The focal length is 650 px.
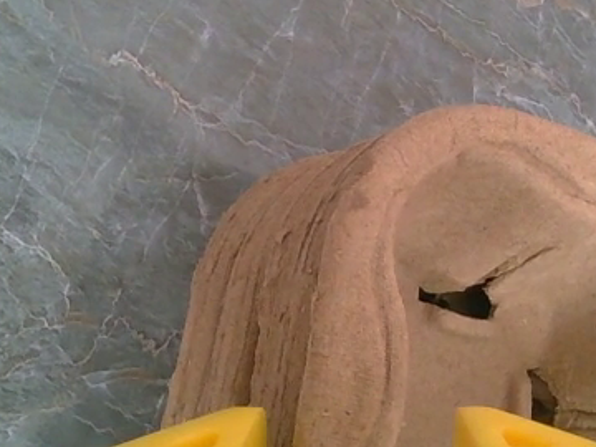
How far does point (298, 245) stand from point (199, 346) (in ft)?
0.146

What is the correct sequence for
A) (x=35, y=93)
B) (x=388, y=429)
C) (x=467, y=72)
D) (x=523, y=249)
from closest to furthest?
(x=388, y=429) < (x=523, y=249) < (x=35, y=93) < (x=467, y=72)

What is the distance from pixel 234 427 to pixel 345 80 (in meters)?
0.149

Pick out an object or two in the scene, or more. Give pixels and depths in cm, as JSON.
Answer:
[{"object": "pulp cup carrier", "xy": [492, 212], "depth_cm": 12.7}]

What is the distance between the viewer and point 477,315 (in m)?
0.156

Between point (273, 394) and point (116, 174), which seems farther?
point (116, 174)

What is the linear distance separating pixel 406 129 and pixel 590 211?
4.4cm

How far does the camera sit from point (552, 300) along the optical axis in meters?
0.156

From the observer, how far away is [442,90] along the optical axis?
0.229 m

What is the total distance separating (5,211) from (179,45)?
6.5 cm

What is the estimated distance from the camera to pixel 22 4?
0.561ft

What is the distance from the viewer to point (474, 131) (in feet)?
0.360

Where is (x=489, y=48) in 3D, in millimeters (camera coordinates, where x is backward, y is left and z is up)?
(-238, -72, 66)

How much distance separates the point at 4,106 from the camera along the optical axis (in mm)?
170

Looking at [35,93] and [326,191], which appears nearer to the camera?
[326,191]

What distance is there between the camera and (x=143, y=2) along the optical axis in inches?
7.24

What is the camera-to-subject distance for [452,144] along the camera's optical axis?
10.8 centimetres

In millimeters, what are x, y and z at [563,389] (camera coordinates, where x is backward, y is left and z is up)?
(-154, -64, -40)
